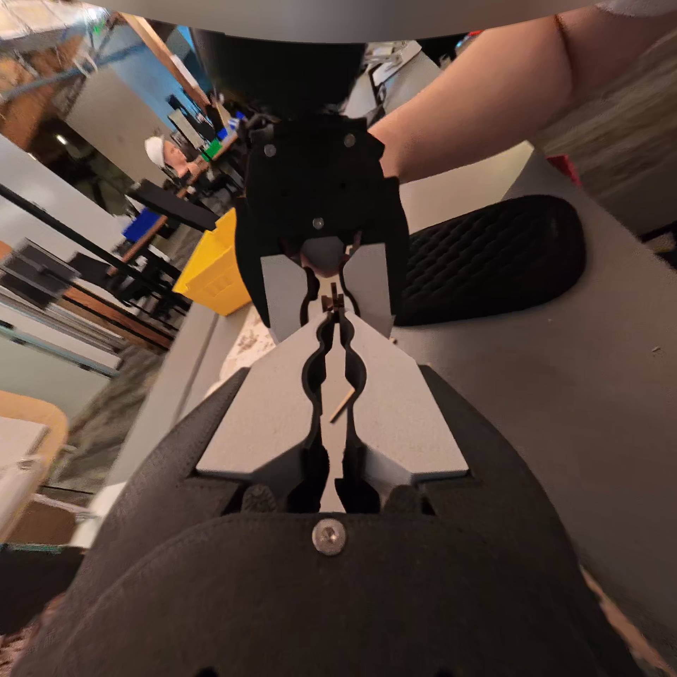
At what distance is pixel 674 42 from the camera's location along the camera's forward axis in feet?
3.983

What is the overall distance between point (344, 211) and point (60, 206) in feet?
20.658

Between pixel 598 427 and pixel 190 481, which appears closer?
pixel 190 481

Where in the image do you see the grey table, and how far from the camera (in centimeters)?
(531, 421), 18.3 centimeters

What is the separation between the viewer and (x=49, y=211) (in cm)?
422.0

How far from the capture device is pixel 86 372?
3.468 meters

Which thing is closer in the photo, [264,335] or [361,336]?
[361,336]

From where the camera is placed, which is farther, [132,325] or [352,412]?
[132,325]

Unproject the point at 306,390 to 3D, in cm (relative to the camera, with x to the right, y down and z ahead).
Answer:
(-1.0, 1.6, 8.6)

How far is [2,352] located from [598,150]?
504.7cm

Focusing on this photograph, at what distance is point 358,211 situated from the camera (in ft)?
0.490

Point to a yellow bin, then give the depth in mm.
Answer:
[216, 271], 485 mm

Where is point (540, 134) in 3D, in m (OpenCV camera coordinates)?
(0.976, -0.984, 1.370)

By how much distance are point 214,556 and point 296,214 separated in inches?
5.66

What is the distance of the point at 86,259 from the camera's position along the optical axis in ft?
9.810

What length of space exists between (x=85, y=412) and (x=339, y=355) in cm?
466.7

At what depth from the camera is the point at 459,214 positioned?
1.093 feet

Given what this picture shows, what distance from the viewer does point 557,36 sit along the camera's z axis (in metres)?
0.222

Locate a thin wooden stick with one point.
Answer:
(342, 404)

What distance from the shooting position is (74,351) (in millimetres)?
3368
